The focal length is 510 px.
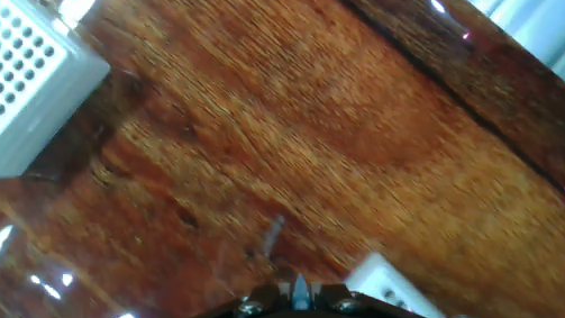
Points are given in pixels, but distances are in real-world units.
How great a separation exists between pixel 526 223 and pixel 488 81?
11.3 cm

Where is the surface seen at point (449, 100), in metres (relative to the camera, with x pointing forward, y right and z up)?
(0.391, 0.131, 0.046)

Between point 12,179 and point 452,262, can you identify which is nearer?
point 452,262

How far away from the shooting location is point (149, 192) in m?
0.418

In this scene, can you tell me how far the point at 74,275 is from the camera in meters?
0.424

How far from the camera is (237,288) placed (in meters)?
0.410

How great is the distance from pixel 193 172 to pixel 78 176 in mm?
95

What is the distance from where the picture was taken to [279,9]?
0.406 m

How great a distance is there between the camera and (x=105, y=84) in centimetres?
42.2

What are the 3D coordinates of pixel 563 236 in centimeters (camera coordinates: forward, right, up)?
(38.1, 21.5, -5.9)

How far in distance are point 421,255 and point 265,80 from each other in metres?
0.186

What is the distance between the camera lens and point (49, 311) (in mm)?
426

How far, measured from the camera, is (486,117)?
38.8cm

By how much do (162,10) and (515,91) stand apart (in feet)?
0.943

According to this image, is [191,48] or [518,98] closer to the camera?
[518,98]

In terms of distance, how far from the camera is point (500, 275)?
387mm

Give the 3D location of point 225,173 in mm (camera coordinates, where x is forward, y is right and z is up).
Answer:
(411, -46, -12)

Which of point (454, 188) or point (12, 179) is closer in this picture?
point (454, 188)

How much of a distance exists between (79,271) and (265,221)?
15.7 cm

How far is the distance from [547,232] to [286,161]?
20.9 centimetres

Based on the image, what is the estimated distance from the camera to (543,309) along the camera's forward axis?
0.383 m
